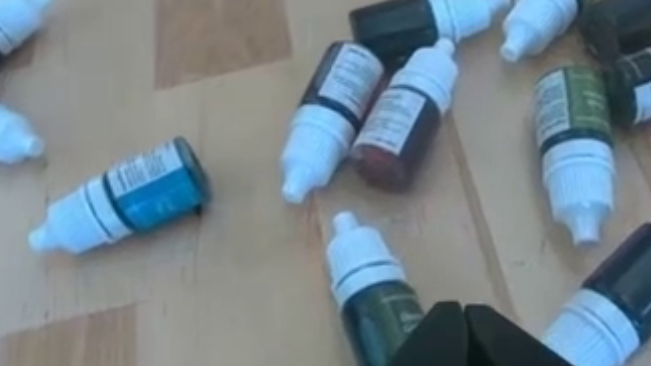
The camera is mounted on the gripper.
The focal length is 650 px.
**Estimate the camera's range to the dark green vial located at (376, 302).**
146 millimetres.

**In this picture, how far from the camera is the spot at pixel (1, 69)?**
242 millimetres.

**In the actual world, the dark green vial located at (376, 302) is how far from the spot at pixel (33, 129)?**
137 millimetres.

